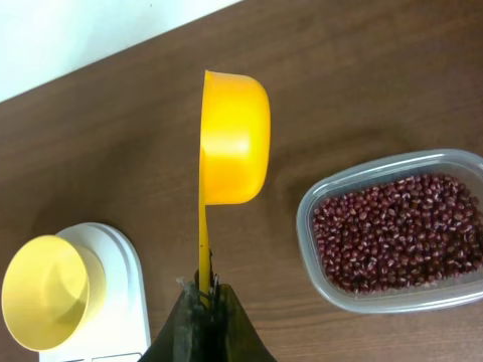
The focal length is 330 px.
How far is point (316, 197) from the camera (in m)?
0.29
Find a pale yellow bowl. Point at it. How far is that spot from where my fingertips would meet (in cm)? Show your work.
Where the fingertips would meet: at (212, 300), depth ≈ 9.5 cm
Pale yellow bowl: at (53, 288), depth ≈ 39.7 cm
Forward = object depth - fingertip depth = 39.7 - 9.5 = 30.2 cm
Right of the fingertips ≈ -19.5 cm
Down from the fingertips ≈ 9.7 cm
Distance = √(forward² + right² + down²) = √(30.2² + (-19.5)² + 9.7²) = 37.2 cm
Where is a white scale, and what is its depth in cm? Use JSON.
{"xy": [112, 340], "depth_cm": 37.7}
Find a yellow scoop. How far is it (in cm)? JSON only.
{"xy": [234, 115], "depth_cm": 11.1}
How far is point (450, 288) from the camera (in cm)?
25.3
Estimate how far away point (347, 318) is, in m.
0.33
